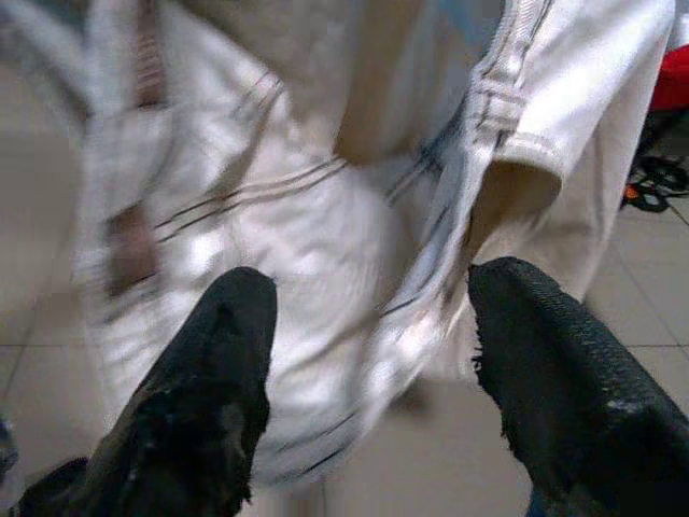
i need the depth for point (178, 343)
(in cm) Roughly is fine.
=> Looks like 7cm.
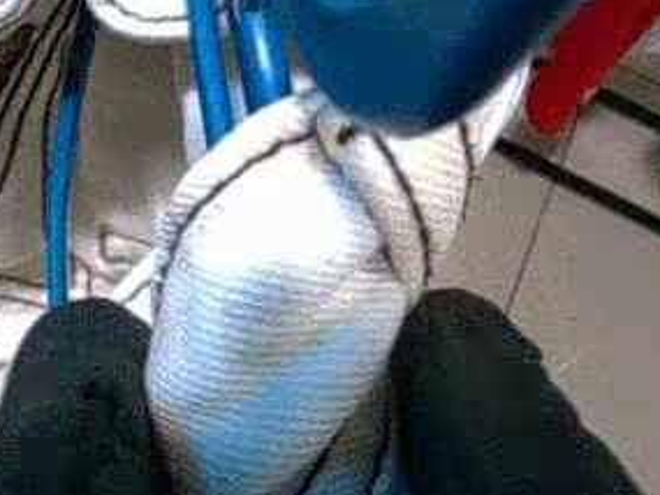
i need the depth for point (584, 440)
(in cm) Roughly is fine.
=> Looks like 7cm.
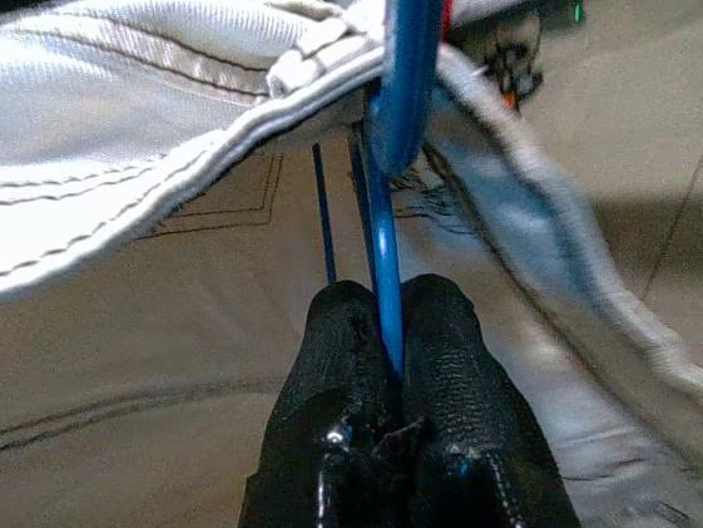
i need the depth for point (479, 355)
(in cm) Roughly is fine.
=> Looks like 7cm.
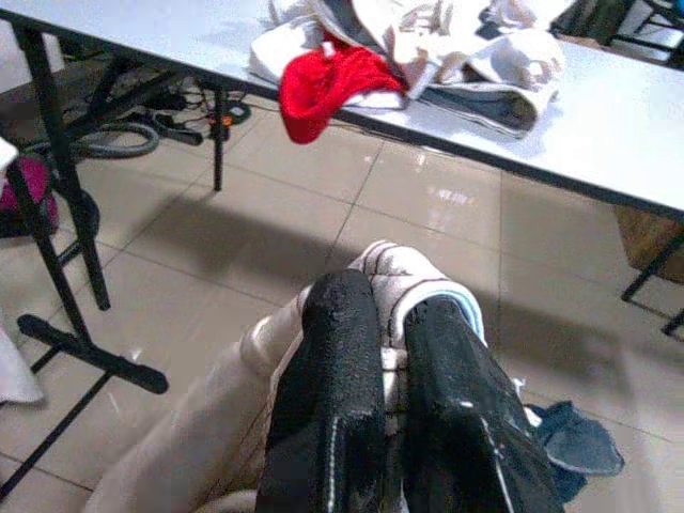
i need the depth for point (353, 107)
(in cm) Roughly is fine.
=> Looks like 52cm.
